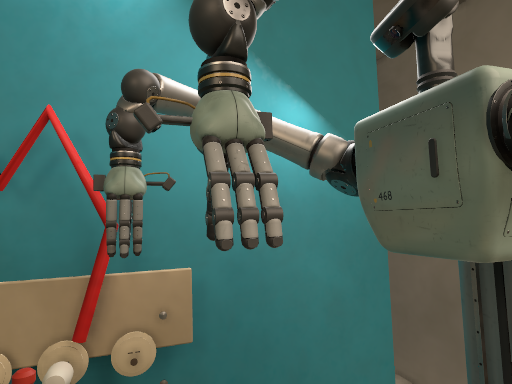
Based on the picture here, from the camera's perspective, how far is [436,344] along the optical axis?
2.44m

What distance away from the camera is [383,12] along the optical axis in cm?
232.1

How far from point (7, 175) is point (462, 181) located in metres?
1.30

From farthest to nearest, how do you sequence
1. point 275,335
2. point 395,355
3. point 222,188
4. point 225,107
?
point 395,355 → point 275,335 → point 225,107 → point 222,188

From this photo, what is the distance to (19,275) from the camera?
1.23 meters

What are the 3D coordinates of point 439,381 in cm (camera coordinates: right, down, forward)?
(129.9, 134.1, 241.8)

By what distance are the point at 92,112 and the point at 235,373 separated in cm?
122.5

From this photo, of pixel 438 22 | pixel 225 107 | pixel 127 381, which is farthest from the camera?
pixel 127 381

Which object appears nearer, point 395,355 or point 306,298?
point 306,298

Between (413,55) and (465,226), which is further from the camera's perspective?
(413,55)

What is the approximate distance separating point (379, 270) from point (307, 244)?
0.43m

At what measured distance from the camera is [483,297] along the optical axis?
0.66 meters

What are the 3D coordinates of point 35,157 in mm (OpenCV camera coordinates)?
(-822, -129, 1274)

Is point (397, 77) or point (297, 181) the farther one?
point (397, 77)

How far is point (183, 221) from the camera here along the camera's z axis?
4.700ft

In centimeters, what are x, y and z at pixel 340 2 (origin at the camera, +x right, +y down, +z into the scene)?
(44.3, -99.4, 179.2)

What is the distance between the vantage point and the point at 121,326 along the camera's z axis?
1212 mm

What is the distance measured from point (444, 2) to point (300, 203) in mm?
1142

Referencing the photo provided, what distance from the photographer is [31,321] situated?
1.12 metres

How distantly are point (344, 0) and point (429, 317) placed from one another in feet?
7.22

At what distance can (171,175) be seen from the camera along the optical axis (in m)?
1.43

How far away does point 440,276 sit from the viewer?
2408mm

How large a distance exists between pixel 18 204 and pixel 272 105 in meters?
1.11
